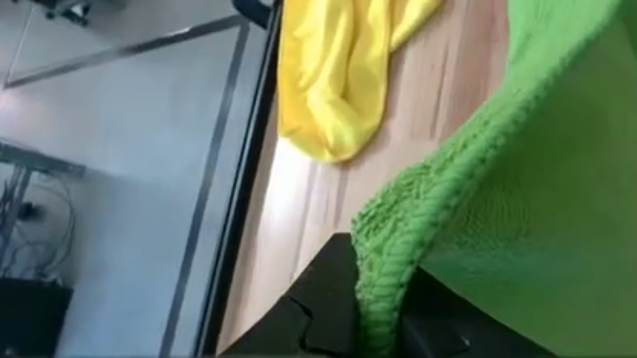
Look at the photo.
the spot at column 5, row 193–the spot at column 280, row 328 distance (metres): 3.6
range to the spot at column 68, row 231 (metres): 3.0
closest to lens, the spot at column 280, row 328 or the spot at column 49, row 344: spot at column 280, row 328
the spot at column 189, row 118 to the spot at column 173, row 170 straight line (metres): 0.3
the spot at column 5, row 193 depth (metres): 3.1
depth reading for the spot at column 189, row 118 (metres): 2.5
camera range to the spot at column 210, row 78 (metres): 2.5
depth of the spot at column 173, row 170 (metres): 2.4
